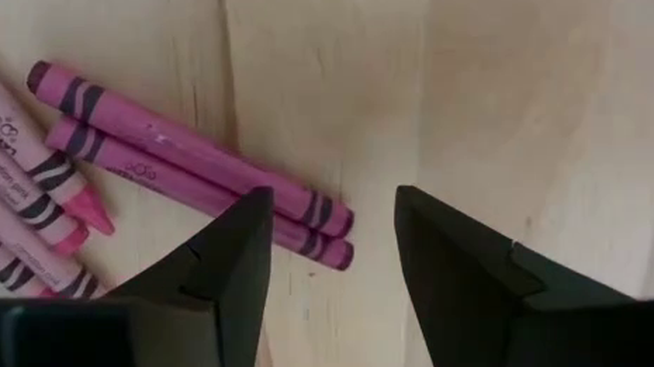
offset to the pink crayon located at [83, 100], gripper frame: 56 millimetres to the left, then 26 millimetres up, then 3 millimetres back
